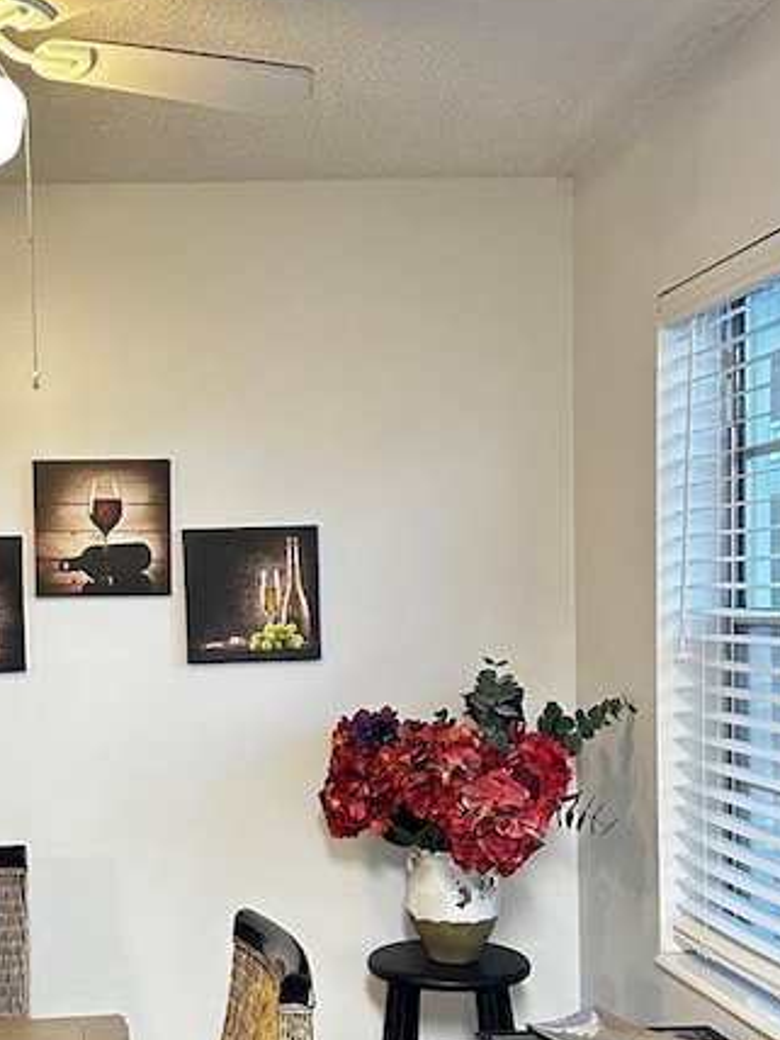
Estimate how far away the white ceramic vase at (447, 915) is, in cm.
302.7
